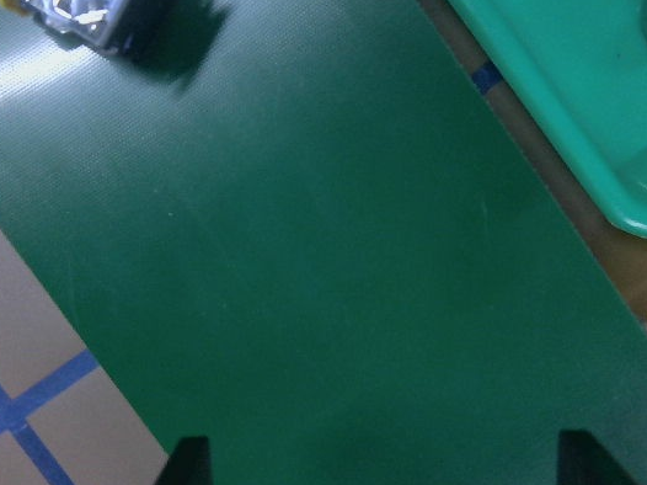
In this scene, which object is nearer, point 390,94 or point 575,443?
point 575,443

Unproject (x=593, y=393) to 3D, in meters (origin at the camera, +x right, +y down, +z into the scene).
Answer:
(0.086, 0.048, 0.181)

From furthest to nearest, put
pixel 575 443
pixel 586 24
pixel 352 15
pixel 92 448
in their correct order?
pixel 92 448, pixel 586 24, pixel 352 15, pixel 575 443

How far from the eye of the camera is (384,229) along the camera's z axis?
181 mm

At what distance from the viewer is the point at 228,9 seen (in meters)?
0.18

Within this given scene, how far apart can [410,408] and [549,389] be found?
45 millimetres

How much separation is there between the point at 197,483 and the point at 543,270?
0.12 meters

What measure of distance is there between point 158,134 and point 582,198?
0.568 feet

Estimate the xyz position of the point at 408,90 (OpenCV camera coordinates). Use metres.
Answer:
(0.027, -0.047, 0.177)

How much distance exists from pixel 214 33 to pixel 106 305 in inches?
3.70

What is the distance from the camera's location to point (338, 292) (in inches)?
7.26

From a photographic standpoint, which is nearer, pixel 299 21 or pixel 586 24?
pixel 299 21

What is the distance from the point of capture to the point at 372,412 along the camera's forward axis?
7.36 inches

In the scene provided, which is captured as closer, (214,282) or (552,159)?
(214,282)

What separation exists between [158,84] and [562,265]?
140mm

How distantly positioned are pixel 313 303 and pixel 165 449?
2.73 inches

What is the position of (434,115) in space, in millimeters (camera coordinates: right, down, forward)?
(35, -40, 177)

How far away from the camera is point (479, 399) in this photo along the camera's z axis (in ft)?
0.60

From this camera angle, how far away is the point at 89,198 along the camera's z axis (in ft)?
0.61

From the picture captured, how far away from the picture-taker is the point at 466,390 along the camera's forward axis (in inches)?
7.25

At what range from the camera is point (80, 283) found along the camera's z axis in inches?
7.44

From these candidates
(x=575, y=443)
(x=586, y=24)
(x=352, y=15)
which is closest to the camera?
(x=575, y=443)

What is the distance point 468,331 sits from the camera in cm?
18.2
